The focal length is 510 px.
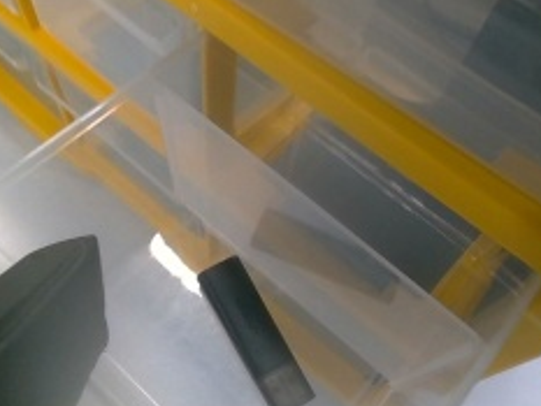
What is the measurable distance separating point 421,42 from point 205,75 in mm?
80

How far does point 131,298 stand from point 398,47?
0.248 m

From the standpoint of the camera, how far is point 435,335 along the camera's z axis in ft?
0.455

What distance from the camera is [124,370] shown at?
293mm

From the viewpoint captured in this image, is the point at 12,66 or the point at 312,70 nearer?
the point at 312,70

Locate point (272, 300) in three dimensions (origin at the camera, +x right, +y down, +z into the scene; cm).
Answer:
(0.2, 5.5, 28.3)

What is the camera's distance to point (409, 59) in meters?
0.116

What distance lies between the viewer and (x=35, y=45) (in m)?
0.255

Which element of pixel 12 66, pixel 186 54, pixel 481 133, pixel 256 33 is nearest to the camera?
pixel 481 133

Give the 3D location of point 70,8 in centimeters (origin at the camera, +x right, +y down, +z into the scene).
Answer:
(-8.2, -8.1, 21.4)

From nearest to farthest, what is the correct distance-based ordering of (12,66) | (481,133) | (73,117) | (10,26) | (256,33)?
(481,133)
(256,33)
(10,26)
(73,117)
(12,66)

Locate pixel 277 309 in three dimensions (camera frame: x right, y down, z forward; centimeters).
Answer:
(0.4, 6.1, 28.4)

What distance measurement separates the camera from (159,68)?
0.152 meters

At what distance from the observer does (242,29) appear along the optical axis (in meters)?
0.141

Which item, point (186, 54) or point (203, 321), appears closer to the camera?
point (186, 54)

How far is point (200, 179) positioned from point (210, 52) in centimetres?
4.3

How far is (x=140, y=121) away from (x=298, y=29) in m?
0.059

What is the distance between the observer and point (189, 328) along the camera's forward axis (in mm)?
307

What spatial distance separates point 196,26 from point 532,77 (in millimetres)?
98

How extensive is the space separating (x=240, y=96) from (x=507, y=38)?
0.112 meters

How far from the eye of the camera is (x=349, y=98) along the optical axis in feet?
0.427

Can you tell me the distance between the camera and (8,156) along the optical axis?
0.358 metres

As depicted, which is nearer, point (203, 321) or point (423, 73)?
point (423, 73)
